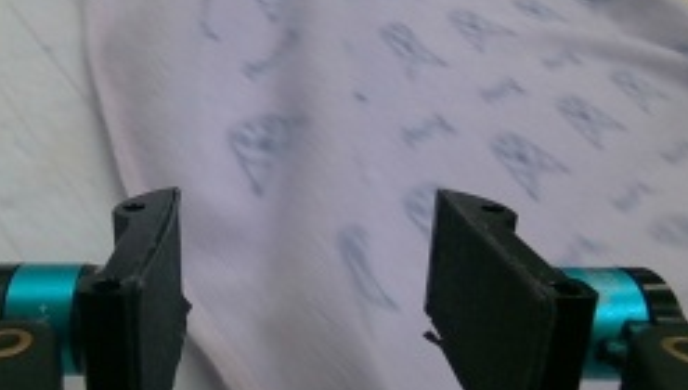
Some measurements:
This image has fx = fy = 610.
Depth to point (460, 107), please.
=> 9.3 inches
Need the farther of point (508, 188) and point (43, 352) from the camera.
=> point (508, 188)
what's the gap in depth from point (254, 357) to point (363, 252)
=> 1.3 inches
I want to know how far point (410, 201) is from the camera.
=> 7.5 inches
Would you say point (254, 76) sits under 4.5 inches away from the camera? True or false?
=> false
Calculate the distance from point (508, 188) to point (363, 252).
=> 2.8 inches
